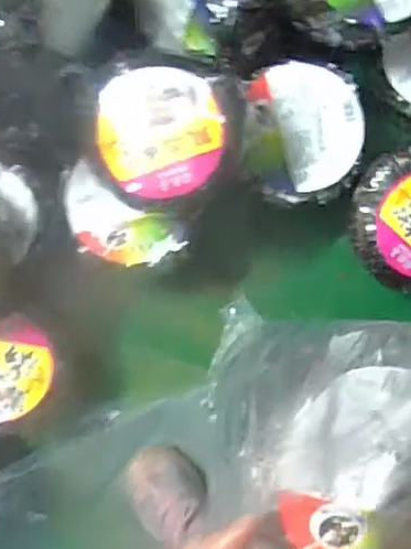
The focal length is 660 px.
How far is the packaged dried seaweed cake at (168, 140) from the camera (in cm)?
72.3
